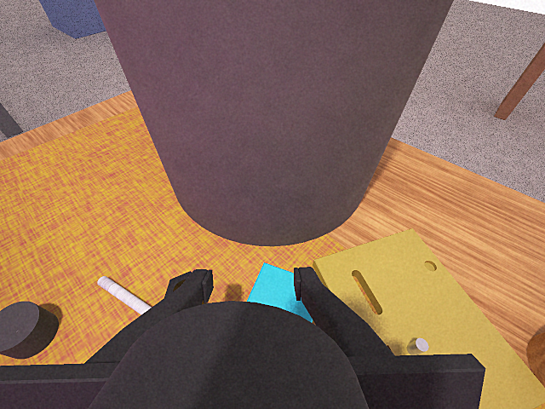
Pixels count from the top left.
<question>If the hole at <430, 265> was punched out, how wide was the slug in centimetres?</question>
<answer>0.9</answer>
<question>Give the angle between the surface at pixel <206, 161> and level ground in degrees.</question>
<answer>89</answer>
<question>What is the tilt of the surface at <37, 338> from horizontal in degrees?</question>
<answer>90</answer>
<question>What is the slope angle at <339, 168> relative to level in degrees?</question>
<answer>89</answer>
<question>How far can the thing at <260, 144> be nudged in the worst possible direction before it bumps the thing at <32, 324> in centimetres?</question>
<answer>11.7</answer>
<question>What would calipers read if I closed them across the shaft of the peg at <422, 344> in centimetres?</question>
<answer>0.7</answer>
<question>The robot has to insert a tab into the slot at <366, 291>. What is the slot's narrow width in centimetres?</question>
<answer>0.7</answer>
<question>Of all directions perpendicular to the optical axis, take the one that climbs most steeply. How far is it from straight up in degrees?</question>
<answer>50</answer>
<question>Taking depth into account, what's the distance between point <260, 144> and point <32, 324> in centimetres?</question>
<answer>17.9</answer>
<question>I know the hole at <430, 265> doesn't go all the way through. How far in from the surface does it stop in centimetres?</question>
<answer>0.3</answer>
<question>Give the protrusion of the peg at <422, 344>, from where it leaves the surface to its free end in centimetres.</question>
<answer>1.3</answer>
